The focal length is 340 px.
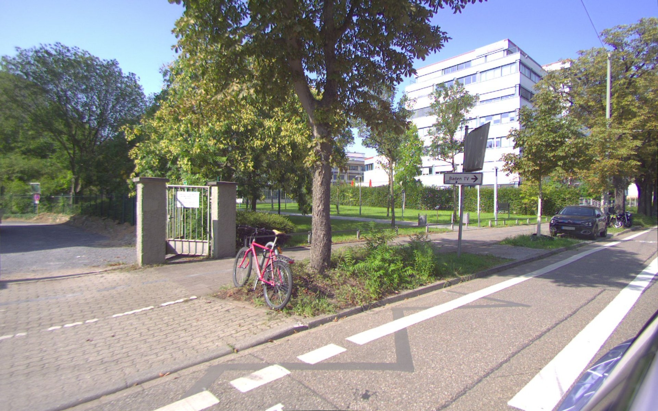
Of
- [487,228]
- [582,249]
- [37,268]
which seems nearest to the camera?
[37,268]

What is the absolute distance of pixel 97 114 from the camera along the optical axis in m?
27.9

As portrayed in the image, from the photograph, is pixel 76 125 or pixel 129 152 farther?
pixel 76 125

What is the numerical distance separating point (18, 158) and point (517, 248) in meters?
42.7

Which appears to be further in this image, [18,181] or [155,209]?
[18,181]

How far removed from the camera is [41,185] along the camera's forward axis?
32.9 metres

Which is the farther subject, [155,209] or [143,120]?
[143,120]

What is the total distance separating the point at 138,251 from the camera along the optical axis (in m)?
7.59

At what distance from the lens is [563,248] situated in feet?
37.5

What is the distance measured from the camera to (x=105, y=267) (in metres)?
7.55

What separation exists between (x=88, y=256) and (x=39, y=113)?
924 inches

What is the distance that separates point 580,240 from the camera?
1333 centimetres

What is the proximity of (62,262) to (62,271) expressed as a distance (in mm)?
1415

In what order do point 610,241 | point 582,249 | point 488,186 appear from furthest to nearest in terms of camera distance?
1. point 488,186
2. point 610,241
3. point 582,249

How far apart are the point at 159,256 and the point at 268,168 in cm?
518

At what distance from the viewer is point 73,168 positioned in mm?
31295

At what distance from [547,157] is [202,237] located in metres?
12.5

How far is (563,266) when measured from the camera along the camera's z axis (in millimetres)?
8454

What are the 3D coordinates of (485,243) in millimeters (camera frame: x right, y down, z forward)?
(5784, 1437, 12218)

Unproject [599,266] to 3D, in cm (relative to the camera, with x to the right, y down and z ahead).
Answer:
(667, 150, 823)

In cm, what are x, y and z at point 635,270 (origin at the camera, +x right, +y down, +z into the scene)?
(704, 149, 771)

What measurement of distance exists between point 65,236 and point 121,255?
10.9 m

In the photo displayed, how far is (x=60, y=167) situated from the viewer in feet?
120
